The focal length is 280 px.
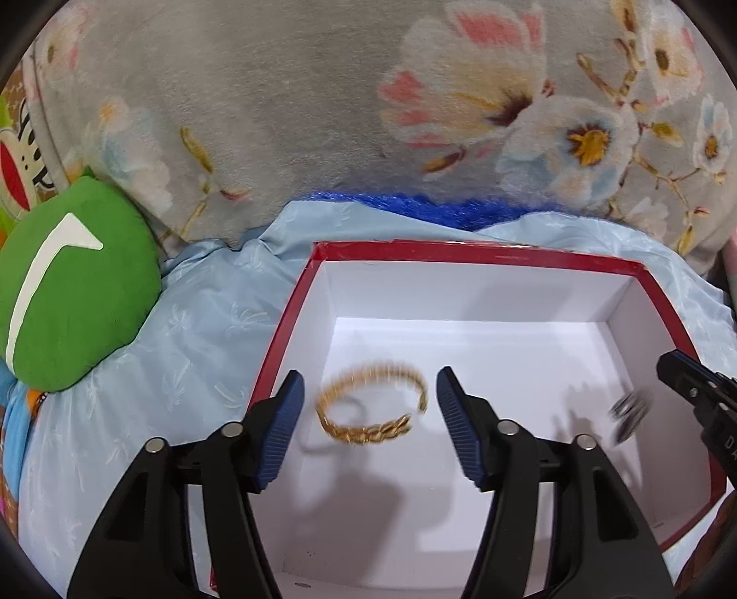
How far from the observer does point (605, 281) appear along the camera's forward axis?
8.05 inches

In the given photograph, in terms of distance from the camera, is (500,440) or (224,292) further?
(224,292)

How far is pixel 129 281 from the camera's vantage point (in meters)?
0.276

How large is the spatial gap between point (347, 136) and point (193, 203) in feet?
0.730

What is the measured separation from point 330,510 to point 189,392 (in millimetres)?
167

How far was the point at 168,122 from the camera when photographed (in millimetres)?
215

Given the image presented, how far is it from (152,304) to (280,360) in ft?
0.960

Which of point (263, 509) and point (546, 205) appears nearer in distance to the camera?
point (263, 509)

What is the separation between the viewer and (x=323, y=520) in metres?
0.148

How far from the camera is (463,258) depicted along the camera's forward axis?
20.9cm

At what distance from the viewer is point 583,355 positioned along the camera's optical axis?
221mm

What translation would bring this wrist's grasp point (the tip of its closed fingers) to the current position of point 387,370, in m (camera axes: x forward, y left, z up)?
(0.105, -0.016, -0.025)

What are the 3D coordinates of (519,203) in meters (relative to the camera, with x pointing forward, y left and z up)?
(0.325, -0.201, 0.128)

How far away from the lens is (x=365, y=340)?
25.9cm

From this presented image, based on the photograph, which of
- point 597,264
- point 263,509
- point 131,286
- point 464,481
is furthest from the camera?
point 131,286

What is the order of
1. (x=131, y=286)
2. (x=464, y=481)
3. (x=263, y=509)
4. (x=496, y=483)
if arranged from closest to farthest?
(x=496, y=483)
(x=263, y=509)
(x=464, y=481)
(x=131, y=286)

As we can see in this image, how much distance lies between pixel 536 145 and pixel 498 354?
0.243 metres

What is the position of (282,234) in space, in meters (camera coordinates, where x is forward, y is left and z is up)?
(0.315, 0.100, 0.075)

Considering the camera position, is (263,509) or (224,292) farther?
(224,292)

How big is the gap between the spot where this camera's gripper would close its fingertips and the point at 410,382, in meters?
0.107

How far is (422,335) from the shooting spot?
0.257m

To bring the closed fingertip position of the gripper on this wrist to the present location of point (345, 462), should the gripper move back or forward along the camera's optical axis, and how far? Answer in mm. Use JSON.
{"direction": "forward", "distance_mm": 51}

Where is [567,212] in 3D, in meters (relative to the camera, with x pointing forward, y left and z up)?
(0.318, -0.283, 0.124)

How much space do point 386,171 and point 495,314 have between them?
19.8cm

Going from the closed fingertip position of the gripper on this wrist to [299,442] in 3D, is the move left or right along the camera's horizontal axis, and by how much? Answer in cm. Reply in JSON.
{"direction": "left", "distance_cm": 4.8}

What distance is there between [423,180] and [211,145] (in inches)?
10.01

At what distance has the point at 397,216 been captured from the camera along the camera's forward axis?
0.276 metres
